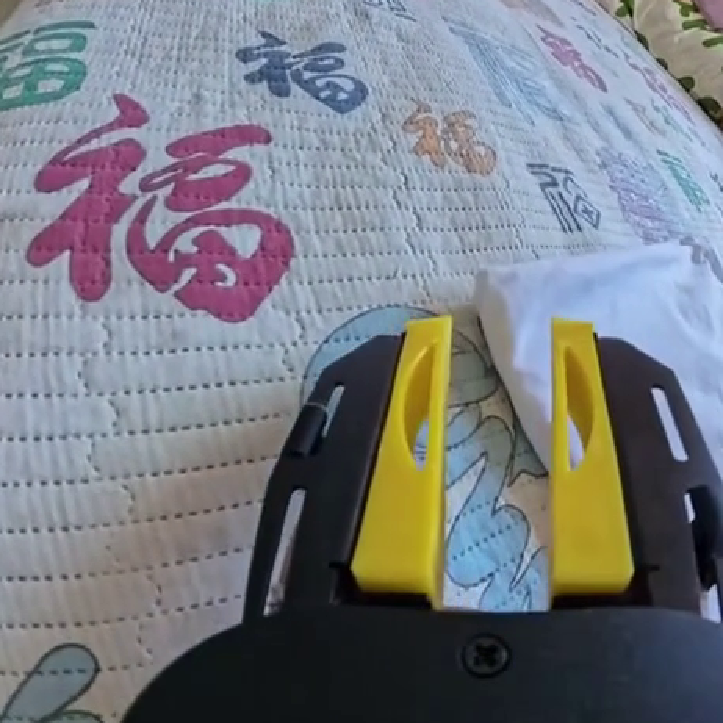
depth of the spot at pixel (x=205, y=296)
Use centimetres. 16.8
Checking: how far is the spot at pixel (x=528, y=258) from the spot at pixel (x=478, y=196)? Use centimetres. 4.9
For this image, determine the depth of the spot at pixel (x=188, y=185). Use centimetres. 18.3
